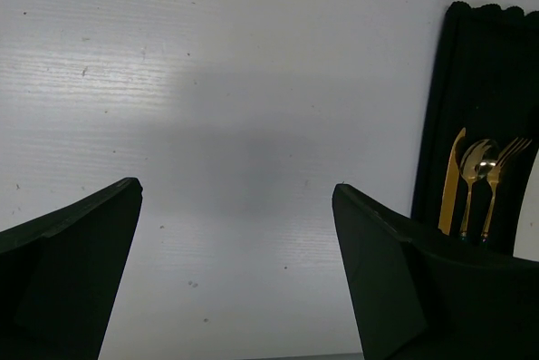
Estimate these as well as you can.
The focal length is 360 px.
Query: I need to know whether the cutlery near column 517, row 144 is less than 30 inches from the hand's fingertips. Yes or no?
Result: yes
